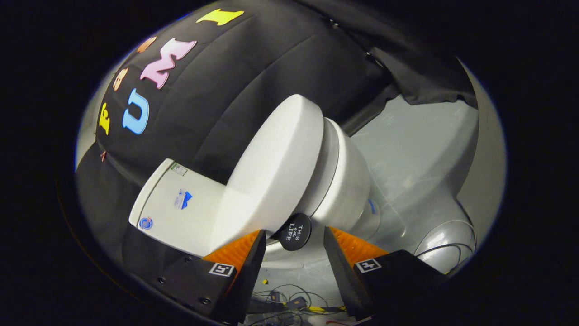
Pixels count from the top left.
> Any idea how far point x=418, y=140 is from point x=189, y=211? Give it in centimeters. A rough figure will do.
88 centimeters.
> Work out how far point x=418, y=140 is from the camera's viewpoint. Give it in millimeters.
450 millimeters.
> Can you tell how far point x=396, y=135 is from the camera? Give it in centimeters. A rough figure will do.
55 centimeters.
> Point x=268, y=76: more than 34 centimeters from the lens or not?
Yes.
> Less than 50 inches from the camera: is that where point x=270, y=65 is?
Yes.
